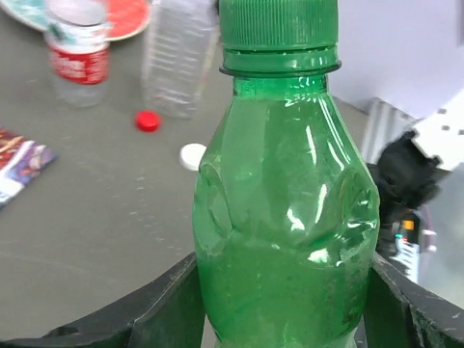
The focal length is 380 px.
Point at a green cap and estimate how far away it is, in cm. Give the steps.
Pixel: (278, 29)
Opposite edges: (221, 32), (338, 29)
Span in the image = √((338 - 221)² + (32 - 29)²) = 117 px
Real span ≈ 3.2 cm
Distance from the camera = focal length × real span / span in the image = 380 × 3.2 / 117 = 10.4 cm
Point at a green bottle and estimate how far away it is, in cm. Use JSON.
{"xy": [286, 222], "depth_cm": 10.3}
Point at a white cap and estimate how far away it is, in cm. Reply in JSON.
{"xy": [192, 153], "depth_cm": 52.4}
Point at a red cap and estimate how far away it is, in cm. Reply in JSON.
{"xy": [147, 120], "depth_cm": 52.5}
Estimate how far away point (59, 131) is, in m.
0.475
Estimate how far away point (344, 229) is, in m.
0.110
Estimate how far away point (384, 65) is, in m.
0.732
